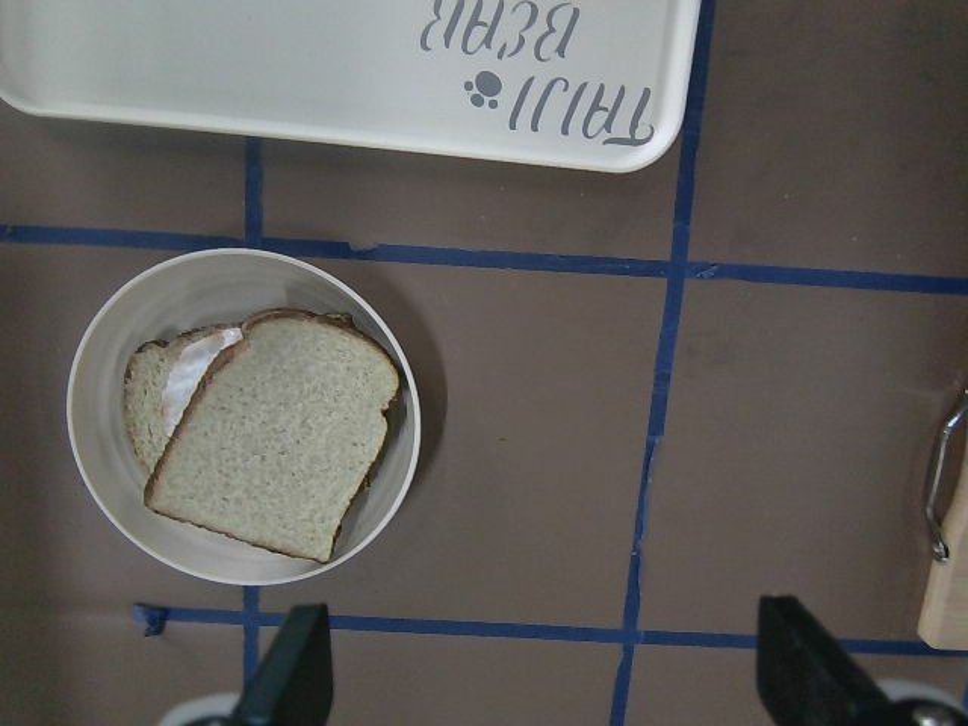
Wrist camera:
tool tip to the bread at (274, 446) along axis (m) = 0.229
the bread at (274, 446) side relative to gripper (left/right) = left
